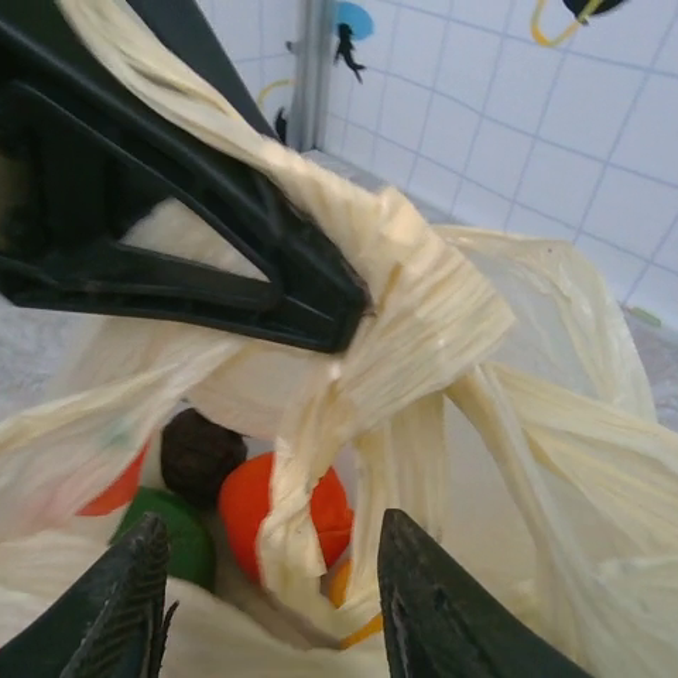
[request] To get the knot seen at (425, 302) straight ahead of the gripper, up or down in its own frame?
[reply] Up
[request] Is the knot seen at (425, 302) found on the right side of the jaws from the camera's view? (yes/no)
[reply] Yes
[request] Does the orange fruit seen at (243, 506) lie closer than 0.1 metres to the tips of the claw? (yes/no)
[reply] No
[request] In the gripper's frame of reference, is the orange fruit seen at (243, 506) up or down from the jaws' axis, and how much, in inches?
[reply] Down: 5.2 inches
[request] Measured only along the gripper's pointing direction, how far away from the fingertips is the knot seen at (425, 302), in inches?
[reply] 0.2 inches
